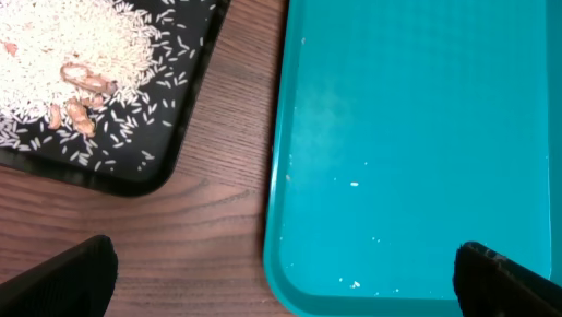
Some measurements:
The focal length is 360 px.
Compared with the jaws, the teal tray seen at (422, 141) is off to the right.
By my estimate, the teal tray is 0.314 m from the camera.
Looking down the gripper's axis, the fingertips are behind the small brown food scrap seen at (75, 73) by 0.156 m.
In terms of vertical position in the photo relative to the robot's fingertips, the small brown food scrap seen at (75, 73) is further up.
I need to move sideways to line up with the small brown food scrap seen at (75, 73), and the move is 0.141 m to the left.
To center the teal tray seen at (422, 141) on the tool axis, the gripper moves 0.121 m to the right and 0.076 m down.
